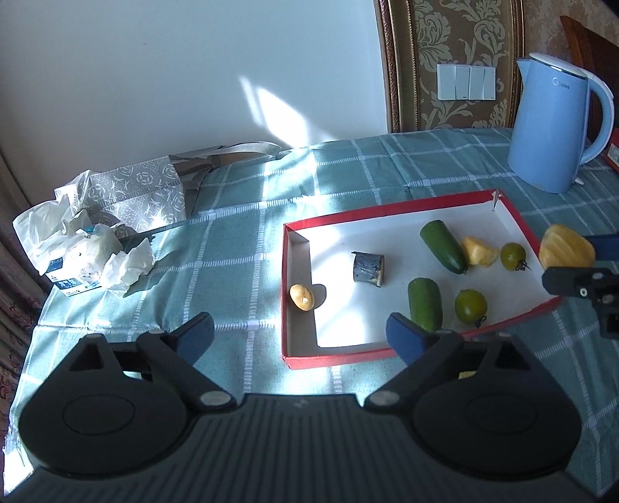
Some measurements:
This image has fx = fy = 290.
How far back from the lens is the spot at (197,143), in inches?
27.7
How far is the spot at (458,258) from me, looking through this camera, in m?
0.289
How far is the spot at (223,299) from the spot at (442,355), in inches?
12.0
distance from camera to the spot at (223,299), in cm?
34.4
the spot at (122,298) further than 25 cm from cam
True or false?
True.
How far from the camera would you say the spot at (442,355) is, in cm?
7.4
